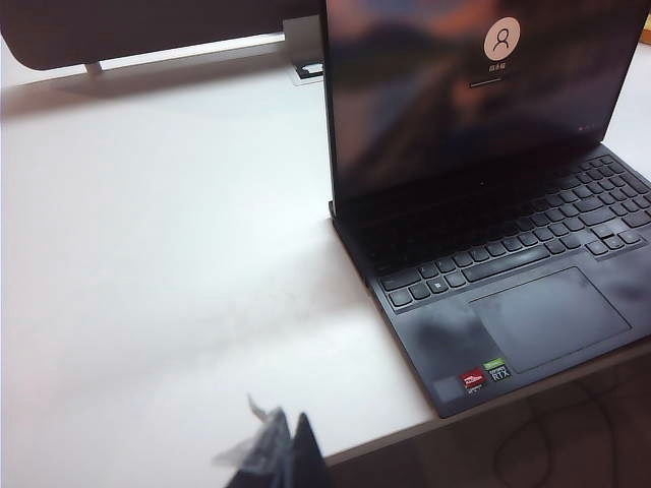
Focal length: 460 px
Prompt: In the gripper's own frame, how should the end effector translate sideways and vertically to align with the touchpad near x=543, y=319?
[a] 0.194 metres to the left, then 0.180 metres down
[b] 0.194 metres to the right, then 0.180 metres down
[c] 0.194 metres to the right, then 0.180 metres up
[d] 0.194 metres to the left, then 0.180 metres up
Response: b

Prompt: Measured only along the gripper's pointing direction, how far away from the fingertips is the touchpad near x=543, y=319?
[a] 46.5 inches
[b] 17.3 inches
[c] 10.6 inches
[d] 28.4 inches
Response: c

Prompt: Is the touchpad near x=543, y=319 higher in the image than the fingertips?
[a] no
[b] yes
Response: b

